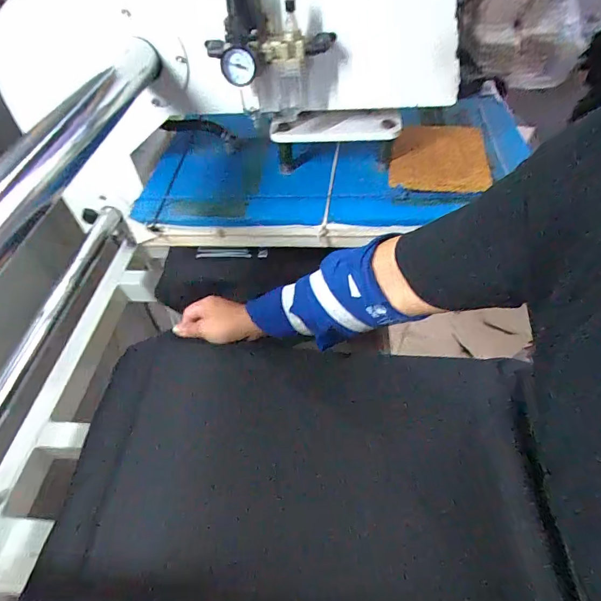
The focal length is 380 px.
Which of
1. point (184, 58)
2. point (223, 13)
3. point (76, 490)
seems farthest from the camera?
point (76, 490)

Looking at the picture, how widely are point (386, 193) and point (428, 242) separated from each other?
20.3 centimetres

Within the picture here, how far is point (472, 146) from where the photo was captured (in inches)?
24.75

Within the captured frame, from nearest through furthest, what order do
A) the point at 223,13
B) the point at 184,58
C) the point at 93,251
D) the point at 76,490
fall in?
the point at 223,13, the point at 184,58, the point at 76,490, the point at 93,251

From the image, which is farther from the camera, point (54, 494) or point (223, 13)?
point (54, 494)

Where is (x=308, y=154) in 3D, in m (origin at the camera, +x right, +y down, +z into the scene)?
(0.012, -0.229, 0.604)

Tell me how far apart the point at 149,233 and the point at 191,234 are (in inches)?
2.60

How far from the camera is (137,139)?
2.080 feet

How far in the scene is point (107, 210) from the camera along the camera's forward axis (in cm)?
72.7

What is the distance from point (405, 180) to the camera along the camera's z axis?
22.49 inches

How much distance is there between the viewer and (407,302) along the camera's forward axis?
0.420m

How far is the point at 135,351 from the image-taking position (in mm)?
595

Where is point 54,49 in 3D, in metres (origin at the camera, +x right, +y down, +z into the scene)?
(-0.341, -0.348, 0.519)

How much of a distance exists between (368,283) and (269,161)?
0.296 m

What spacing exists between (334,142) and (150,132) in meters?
0.303

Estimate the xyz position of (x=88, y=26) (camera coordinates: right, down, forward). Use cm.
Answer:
(-27.7, -35.9, 49.3)

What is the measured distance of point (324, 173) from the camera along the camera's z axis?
2.098 feet

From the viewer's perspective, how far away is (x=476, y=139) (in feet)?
2.097

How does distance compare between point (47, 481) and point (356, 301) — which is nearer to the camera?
point (356, 301)

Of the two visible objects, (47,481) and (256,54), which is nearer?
(256,54)

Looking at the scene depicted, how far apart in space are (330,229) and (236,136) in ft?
0.784

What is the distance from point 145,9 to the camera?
46.9 cm

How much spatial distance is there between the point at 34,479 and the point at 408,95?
92.1 centimetres
